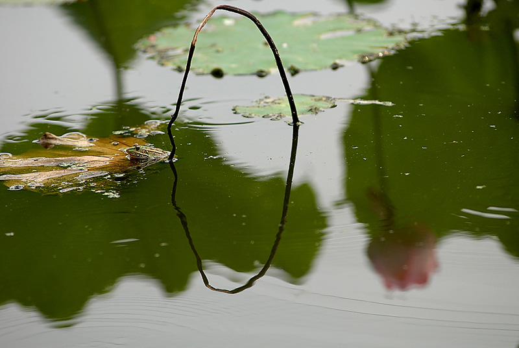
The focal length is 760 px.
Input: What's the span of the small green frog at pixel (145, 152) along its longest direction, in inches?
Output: approx. 2 inches
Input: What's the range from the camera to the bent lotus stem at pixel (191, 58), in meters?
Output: approx. 0.77 meters
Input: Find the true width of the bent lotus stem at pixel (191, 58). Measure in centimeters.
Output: approx. 15 centimeters
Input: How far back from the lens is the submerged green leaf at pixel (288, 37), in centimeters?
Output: approx. 118 centimeters
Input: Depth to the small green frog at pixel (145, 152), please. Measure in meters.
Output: approx. 0.82 meters
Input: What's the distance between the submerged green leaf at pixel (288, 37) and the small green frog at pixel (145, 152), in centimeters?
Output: approx. 44 centimeters
